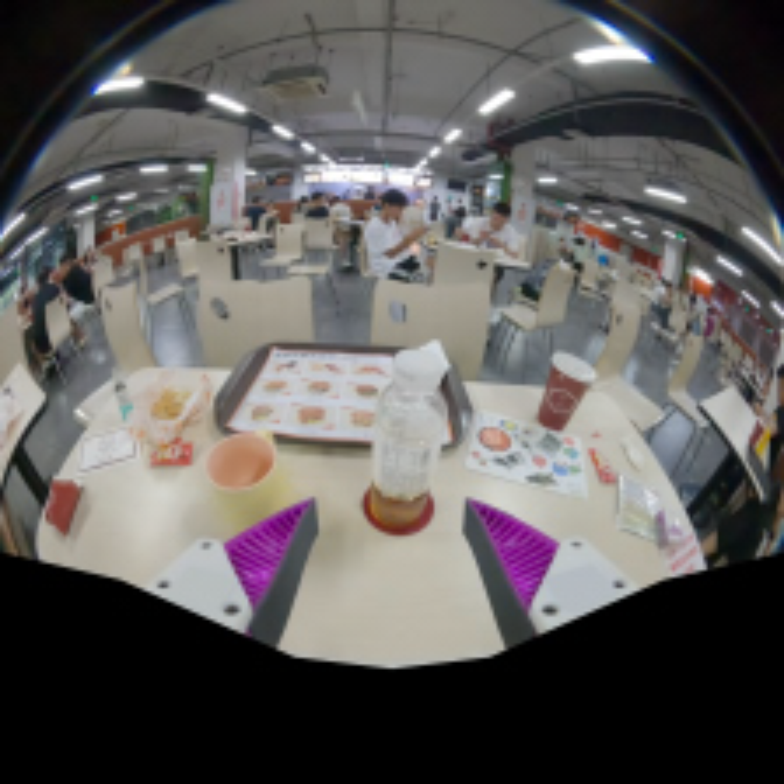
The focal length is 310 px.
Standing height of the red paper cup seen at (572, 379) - 11.9 cm
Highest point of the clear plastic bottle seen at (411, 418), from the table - 20.7 cm
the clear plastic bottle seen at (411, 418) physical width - 5.9 cm
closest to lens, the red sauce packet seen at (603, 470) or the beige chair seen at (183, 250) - The red sauce packet
